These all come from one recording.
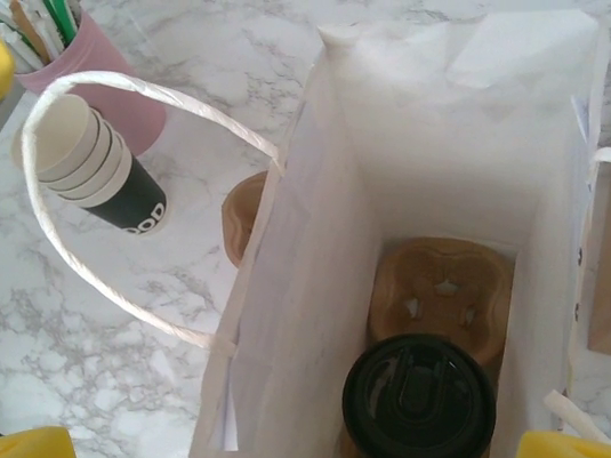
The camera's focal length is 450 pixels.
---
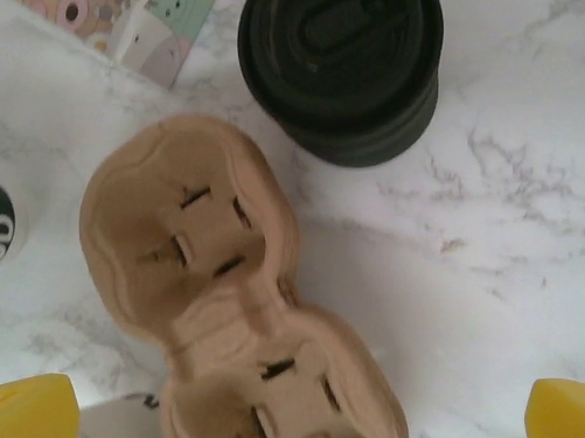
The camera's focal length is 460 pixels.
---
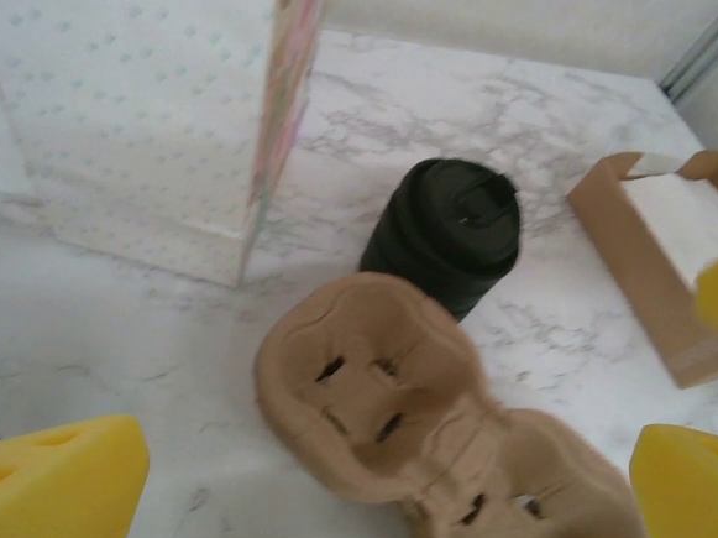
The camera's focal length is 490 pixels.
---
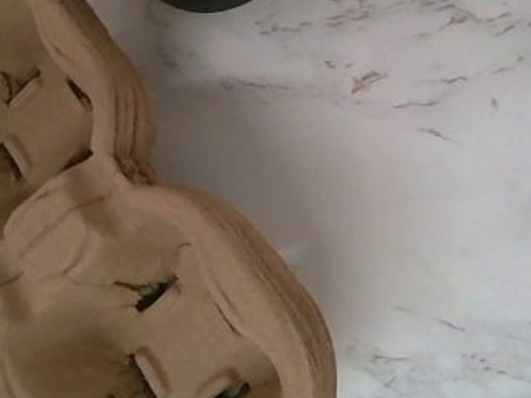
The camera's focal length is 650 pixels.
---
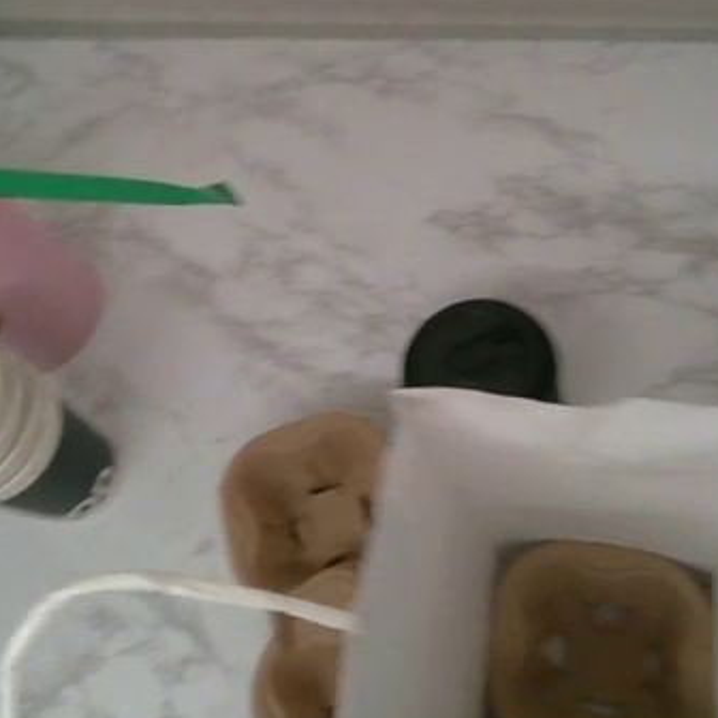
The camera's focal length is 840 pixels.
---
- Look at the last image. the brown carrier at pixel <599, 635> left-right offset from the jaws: 14 centimetres right
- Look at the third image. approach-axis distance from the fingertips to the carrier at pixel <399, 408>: 14 centimetres
